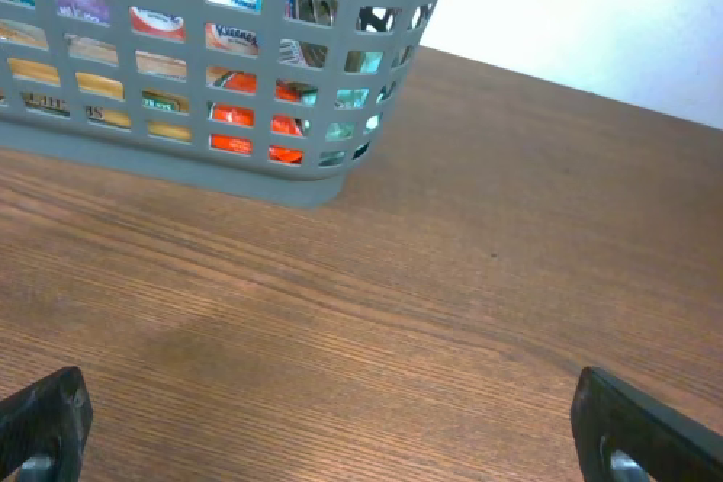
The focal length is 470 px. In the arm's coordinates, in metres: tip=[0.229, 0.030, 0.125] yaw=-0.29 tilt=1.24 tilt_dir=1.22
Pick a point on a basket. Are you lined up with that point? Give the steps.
Basket: pixel (186, 84)
Going straight down, the gripper lands: below the picture
Offset right in the picture ≈ -0.075 m
Offset up in the picture ≈ 0.193 m
Picture right, in the arm's axes = (cos(yaw), sin(yaw)) = (cos(-0.29), sin(-0.29)) = (0.958, -0.286)
Picture up, in the arm's axes = (-sin(yaw), cos(yaw)) = (0.286, 0.958)
Move = offset right · picture right + offset up · picture up = -0.075 · (0.958, -0.286) + 0.193 · (0.286, 0.958) = (-0.017, 0.206) m
Target = tip + move = (0.229, 0.030) + (-0.017, 0.206) = (0.212, 0.236) m
Length of the move = √((-0.017)² + 0.206²) = 0.207 m
Lined up (within 0.02 m)? 0.207 ≥ 0.02, so no
